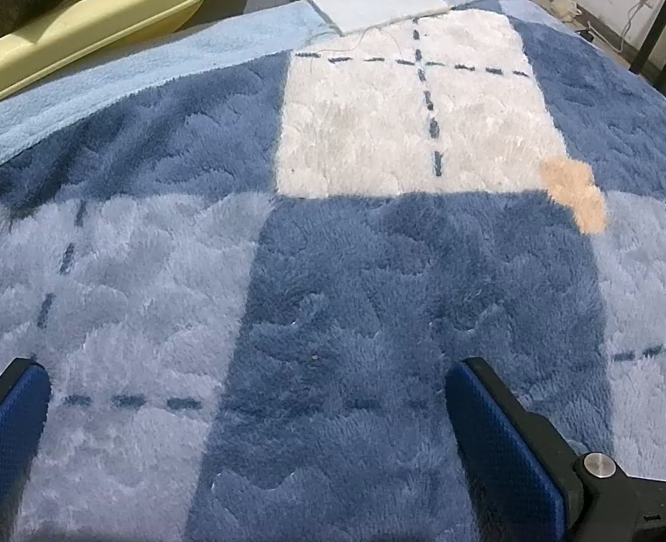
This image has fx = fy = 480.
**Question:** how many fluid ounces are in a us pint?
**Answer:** 16 fluid ounces

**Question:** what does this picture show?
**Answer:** a gripper's two fingers over a soft checked fabric, with a light blue cloth and a yellow object near the top.

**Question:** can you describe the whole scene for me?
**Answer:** a fluffy fabric with big blue, pale blue-grey and white squares fills most of the view, with dashed lines and a small peach patch on it. two gripper fingers with blue pads poke in from the bottom. at the top there's a light blue cloth and part of something yellow in the left corner.

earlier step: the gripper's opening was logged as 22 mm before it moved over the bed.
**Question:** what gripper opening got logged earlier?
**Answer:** 22 mm

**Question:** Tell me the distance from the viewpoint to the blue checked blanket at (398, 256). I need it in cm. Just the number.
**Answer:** 13.2

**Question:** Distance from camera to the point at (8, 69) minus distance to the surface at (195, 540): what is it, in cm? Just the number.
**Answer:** 4.7

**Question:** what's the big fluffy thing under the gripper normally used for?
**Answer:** it's normally used to keep someone warm or make a bed comfier.

